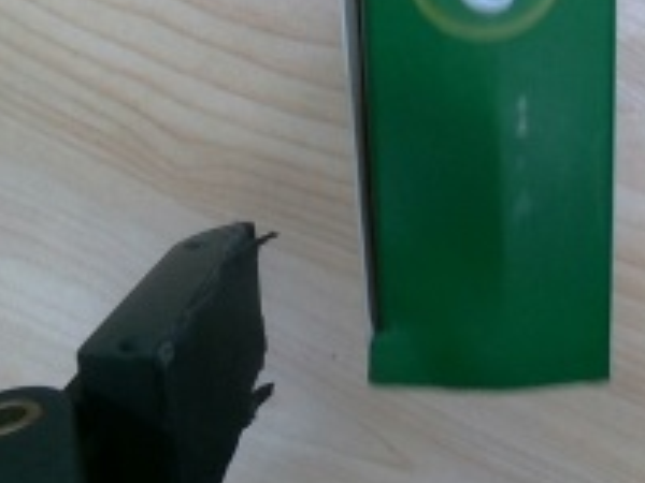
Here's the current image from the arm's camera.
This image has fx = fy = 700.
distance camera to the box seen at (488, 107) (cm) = 7.0
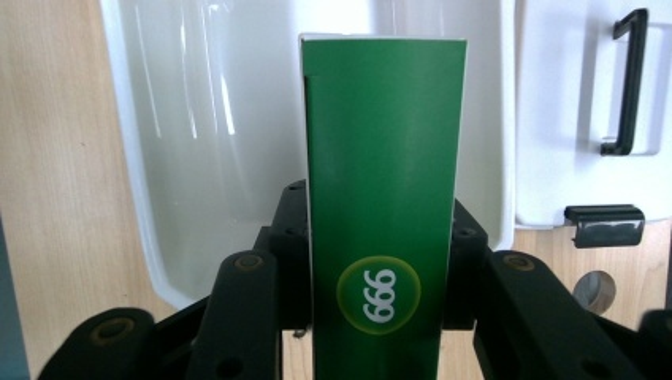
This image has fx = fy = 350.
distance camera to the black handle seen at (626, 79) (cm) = 24.7
